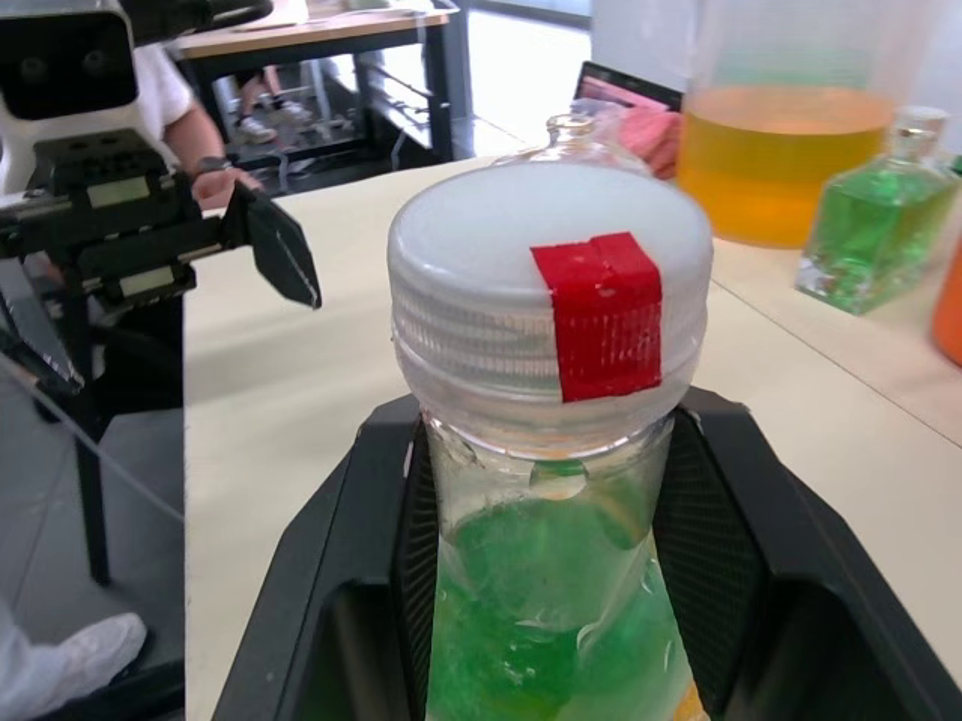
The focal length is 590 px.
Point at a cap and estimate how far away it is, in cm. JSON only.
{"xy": [549, 281], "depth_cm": 5.8}
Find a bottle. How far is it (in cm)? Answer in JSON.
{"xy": [883, 211], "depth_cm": 37.8}
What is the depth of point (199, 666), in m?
0.239
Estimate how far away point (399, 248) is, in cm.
6.6
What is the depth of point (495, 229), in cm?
6.8
